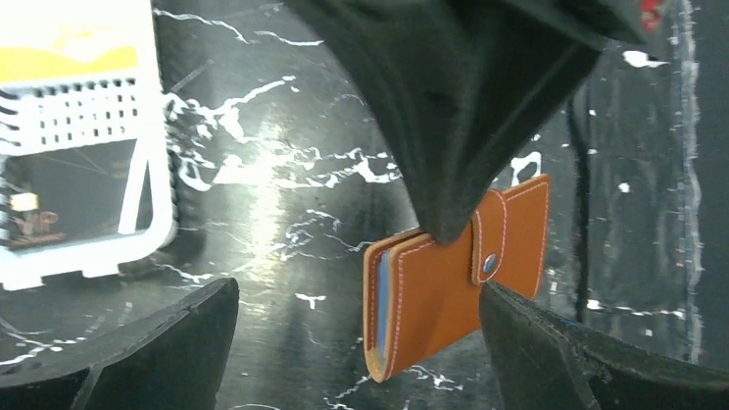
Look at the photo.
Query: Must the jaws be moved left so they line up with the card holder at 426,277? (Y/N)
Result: N
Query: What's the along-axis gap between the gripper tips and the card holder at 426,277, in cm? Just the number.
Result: 1.2
